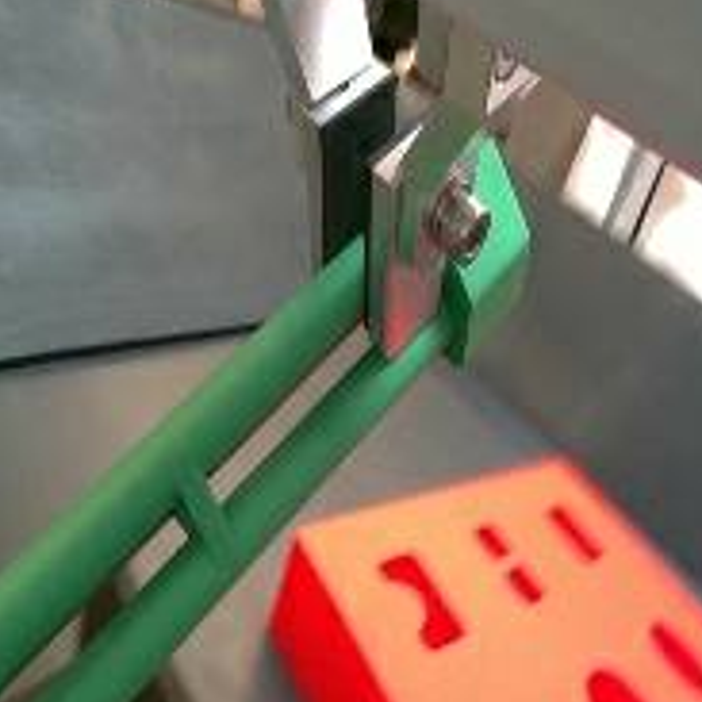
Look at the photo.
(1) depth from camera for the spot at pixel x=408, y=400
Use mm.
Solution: roughly 506 mm
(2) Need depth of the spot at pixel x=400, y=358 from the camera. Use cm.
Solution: roughly 21.2 cm
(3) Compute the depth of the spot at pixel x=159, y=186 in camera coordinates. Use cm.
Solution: roughly 44.5 cm
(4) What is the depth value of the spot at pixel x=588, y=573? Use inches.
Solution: roughly 13.3 in
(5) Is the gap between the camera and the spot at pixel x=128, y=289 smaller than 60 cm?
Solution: yes
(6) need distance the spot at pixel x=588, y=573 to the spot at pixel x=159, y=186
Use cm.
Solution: roughly 35.1 cm
